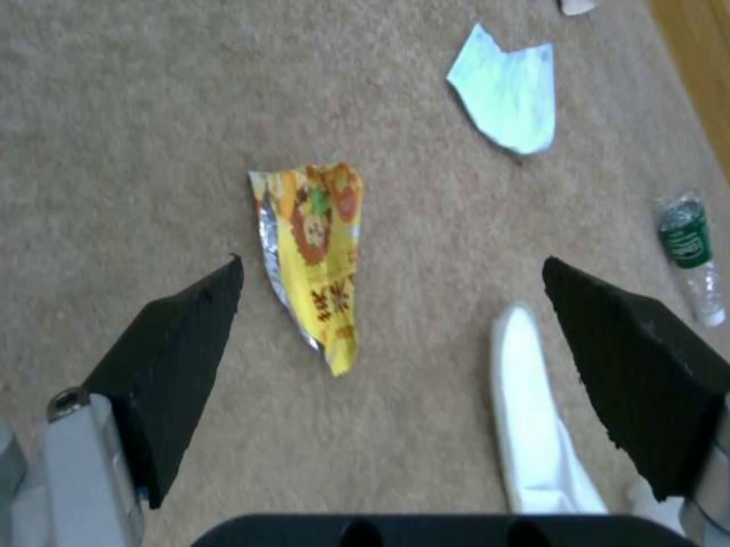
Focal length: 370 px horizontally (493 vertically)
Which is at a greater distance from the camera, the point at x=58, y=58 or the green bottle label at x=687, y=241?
The green bottle label at x=687, y=241 is more distant.
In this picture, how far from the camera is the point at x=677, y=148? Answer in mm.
That's 695 mm.
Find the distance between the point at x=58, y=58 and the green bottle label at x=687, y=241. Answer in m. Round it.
Somewhere around 0.75 m.
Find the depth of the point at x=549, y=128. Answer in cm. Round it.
Around 40 cm.
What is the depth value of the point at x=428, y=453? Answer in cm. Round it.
Roughly 30 cm.
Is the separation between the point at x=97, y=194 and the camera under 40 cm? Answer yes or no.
Yes.
